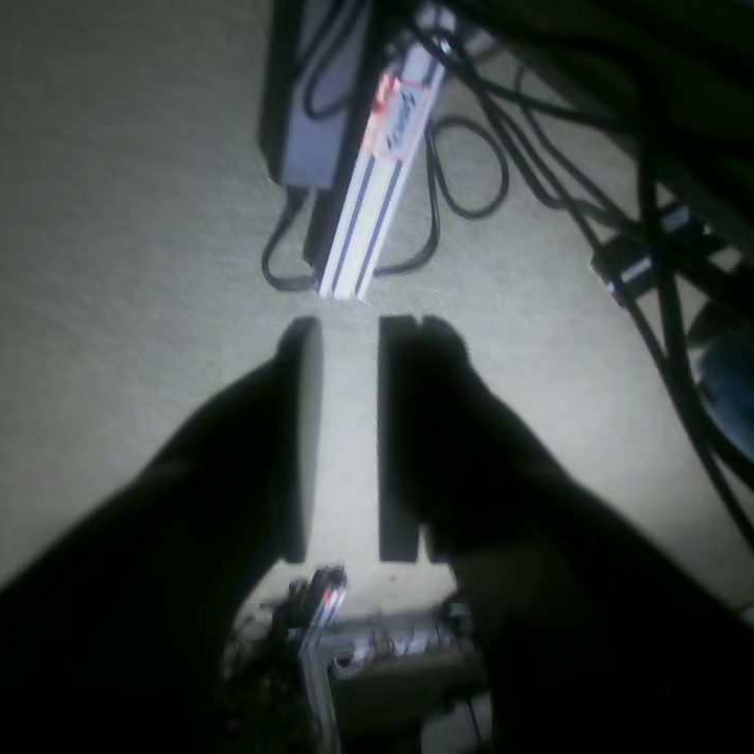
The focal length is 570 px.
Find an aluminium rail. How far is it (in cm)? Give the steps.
Location: (377, 177)
Edges: (338, 298), (422, 46)
Size in pixels = √((422 - 338)² + (298 - 46)²) = 266 px
True size ≈ 27.5 cm
Depth = focal length · true size / size in pixels = 570 · 27.5 / 266 = 58.9 cm
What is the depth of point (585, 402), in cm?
98.3
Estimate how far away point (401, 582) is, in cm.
139.3
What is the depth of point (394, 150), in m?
0.555
